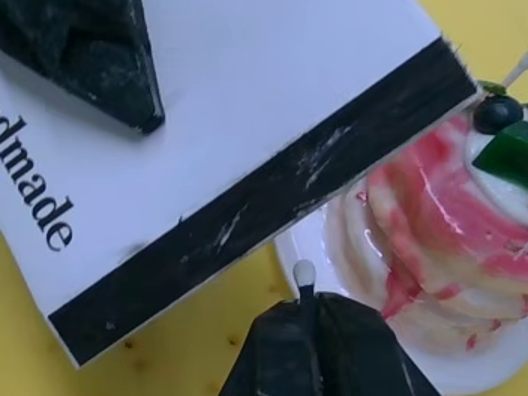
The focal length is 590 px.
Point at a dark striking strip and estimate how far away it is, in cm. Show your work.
Location: (429, 84)
Opposite edges: (66, 344), (459, 64)
Apparent size = sqrt((459 - 66)^2 + (344 - 64)^2) = 483 px
Real size ≈ 8.1 cm
Distance from the camera = focal length * real size / apparent size = 590 * 8.1 / 483 = 9.9 cm
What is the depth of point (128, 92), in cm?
9.9
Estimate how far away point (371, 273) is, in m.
0.21
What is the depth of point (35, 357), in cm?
18.4
